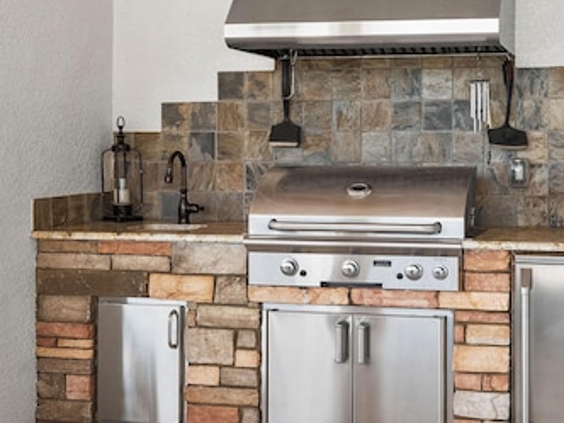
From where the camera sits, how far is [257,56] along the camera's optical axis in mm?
4380

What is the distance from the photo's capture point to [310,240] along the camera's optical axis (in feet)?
12.1

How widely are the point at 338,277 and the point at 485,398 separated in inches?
27.3

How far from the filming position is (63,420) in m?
4.04

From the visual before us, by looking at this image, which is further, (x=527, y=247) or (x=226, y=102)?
(x=226, y=102)

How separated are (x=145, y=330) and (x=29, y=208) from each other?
673mm

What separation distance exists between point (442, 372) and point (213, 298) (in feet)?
3.06

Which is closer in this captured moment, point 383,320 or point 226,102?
point 383,320

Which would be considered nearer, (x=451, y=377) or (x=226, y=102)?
(x=451, y=377)

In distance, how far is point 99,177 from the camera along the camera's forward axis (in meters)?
4.48

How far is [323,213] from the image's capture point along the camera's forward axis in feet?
12.2

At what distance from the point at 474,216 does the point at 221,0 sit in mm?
1525

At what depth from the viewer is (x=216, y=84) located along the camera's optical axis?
4.45 metres

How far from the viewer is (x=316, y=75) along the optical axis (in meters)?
4.29

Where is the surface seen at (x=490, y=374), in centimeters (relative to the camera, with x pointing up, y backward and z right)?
(-59, -347, 75)

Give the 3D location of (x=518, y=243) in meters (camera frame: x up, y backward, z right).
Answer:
(-0.12, -3.39, 0.84)

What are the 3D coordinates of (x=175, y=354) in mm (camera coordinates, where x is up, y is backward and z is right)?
(-557, -3887, -411)

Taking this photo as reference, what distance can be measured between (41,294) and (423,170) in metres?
1.62

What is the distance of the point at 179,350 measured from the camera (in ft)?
12.7

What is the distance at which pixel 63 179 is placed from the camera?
420 centimetres

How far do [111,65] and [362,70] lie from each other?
120 centimetres
